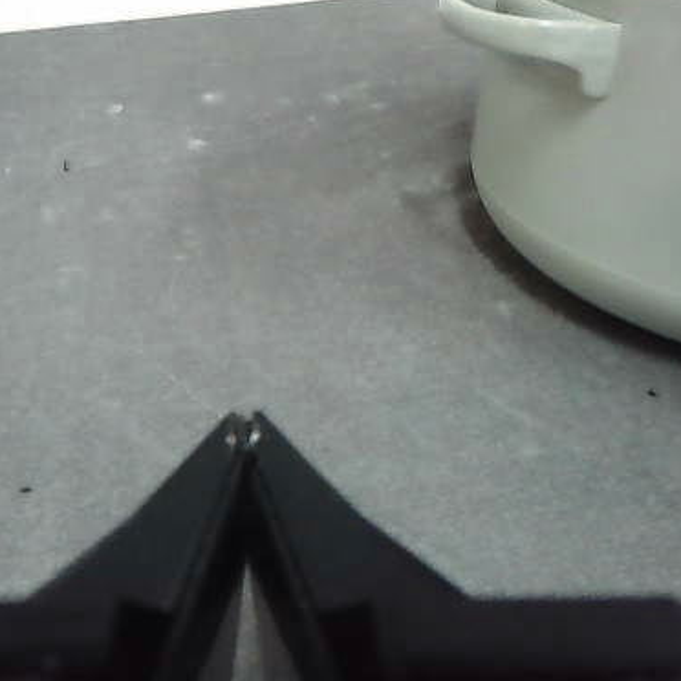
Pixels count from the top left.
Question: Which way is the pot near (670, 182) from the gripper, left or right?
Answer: Right

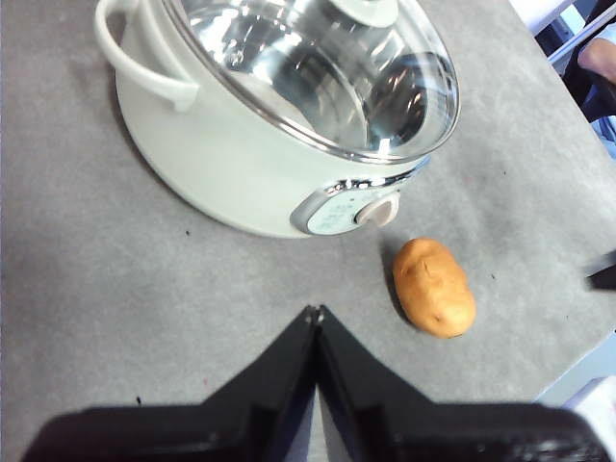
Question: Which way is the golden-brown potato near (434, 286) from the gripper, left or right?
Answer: Right

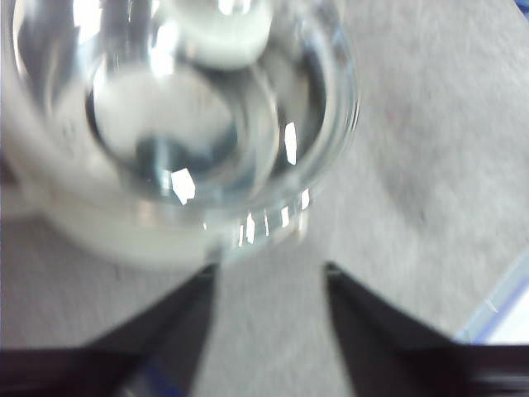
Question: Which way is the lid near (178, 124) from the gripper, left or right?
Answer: Left

